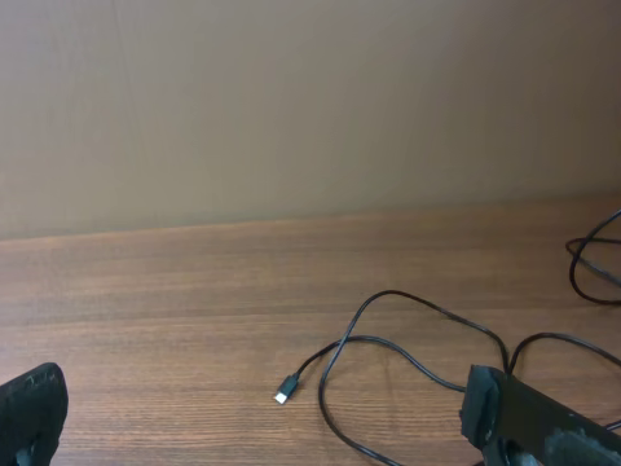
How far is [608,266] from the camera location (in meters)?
0.468

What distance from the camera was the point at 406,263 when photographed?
1.630 feet

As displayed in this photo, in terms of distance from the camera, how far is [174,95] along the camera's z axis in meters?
0.561

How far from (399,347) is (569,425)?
1.000 ft

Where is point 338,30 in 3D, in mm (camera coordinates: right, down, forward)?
(34, -258, 538)

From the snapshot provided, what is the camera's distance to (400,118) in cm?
59.1

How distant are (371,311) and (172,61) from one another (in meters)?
0.409

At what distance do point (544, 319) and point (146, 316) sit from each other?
38.3 cm

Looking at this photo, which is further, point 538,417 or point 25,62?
point 25,62

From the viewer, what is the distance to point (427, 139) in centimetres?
60.5

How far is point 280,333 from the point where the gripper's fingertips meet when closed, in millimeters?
307

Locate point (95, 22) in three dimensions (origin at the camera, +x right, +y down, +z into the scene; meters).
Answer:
(-0.280, -0.273, 0.516)

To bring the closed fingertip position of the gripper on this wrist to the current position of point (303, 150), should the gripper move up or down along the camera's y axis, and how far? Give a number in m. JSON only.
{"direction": "up", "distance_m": 0.152}

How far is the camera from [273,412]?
0.314 metres

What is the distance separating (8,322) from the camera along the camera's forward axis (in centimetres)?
42.7

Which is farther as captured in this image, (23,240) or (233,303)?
(23,240)

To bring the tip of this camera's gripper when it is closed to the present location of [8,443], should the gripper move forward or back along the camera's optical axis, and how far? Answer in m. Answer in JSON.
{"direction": "back", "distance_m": 0.024}

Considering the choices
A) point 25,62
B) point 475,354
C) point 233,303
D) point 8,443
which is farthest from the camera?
point 25,62

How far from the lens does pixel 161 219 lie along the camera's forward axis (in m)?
0.638

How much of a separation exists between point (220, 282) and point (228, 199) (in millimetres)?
186

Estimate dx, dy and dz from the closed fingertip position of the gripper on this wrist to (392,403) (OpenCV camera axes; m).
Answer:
(0.069, 0.092, 0.224)

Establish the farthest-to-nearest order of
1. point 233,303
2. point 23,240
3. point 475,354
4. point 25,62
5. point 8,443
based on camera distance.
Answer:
point 23,240 → point 25,62 → point 233,303 → point 475,354 → point 8,443

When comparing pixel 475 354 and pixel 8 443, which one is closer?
pixel 8 443

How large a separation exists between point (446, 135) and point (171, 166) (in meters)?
0.397

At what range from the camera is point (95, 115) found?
22.29 inches

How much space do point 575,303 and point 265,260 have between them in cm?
32.1

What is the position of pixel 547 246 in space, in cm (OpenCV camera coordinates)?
(27.4, 1.6, 51.2)
